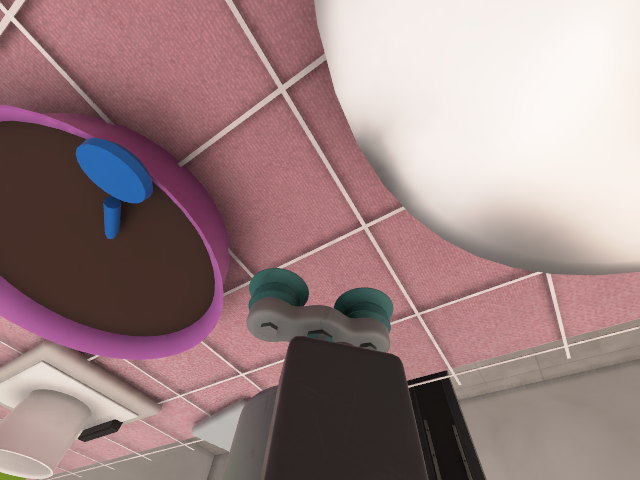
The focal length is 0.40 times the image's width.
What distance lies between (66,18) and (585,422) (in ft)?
7.406

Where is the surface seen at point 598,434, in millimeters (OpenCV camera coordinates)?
(1377, 962, 1348)

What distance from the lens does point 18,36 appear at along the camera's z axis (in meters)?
0.221

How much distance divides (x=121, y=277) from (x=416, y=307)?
35.3 centimetres

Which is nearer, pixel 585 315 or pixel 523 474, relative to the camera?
pixel 585 315

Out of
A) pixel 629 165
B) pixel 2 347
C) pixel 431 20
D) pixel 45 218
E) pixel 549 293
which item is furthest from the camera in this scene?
pixel 2 347

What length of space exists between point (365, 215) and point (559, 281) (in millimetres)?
247

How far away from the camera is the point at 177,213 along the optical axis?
0.832 feet

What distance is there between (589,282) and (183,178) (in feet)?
1.512

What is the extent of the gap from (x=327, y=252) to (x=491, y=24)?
24.7 centimetres

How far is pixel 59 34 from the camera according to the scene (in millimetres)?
219

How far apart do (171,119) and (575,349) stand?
2.056m

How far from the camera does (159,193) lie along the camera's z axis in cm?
24.4

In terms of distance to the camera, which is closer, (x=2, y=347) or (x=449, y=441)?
(x=2, y=347)

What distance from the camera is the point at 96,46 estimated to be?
22.2cm

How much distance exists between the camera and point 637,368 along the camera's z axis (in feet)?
4.750

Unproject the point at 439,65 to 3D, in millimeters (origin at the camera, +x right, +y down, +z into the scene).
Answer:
(43, -63, 98)

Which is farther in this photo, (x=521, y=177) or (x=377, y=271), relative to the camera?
(x=377, y=271)

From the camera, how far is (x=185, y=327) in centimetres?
33.9

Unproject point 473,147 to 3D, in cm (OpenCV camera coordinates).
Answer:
(6.3, -3.8, 11.2)

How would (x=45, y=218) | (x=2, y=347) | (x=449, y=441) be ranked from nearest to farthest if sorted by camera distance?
1. (x=45, y=218)
2. (x=2, y=347)
3. (x=449, y=441)

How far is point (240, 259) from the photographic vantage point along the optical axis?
1.084 ft

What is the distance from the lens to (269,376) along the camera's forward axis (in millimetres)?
460
